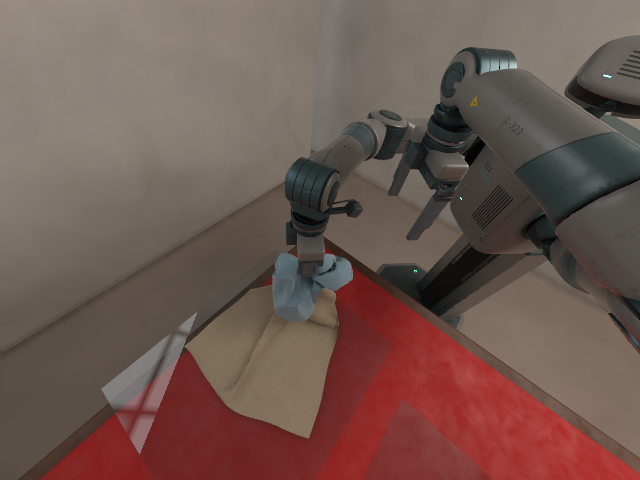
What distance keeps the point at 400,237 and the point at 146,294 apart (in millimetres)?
1913

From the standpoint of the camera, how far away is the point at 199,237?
1.781m

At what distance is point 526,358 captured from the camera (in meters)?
1.451

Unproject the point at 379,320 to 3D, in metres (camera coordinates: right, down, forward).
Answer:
(0.198, 0.268, 0.765)

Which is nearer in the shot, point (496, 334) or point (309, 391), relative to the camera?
point (309, 391)

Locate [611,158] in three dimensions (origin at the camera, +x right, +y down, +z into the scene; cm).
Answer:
(23.6, -6.6, 18.6)

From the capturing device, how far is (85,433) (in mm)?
539

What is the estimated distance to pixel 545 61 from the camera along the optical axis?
123.0 cm

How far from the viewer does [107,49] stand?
908 mm

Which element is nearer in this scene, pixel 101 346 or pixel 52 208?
pixel 52 208

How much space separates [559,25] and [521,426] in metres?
1.772

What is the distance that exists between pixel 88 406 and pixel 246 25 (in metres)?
2.105

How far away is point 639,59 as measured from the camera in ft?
1.323

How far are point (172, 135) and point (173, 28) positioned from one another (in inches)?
18.39

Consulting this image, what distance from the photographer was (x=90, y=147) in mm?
1029

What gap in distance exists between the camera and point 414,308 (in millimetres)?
812

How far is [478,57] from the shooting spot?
0.283m

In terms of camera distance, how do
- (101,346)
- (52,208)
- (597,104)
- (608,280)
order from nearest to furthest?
(608,280) → (597,104) → (52,208) → (101,346)

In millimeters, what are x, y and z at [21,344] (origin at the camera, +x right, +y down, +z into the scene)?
(-1616, 566, 1242)

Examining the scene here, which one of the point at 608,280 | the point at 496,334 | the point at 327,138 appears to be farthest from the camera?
the point at 327,138

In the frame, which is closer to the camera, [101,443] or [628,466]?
[101,443]

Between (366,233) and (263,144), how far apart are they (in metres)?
1.107

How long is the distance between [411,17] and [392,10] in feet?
0.473
